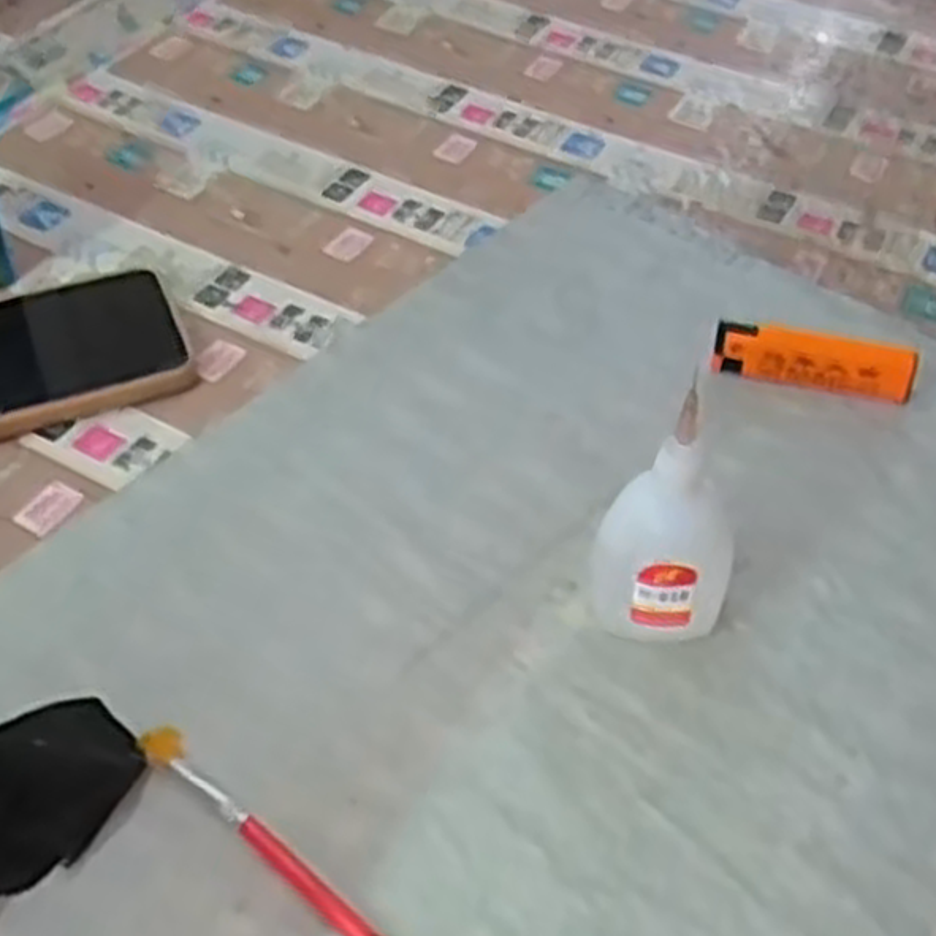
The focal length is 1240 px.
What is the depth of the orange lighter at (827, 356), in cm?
51.1
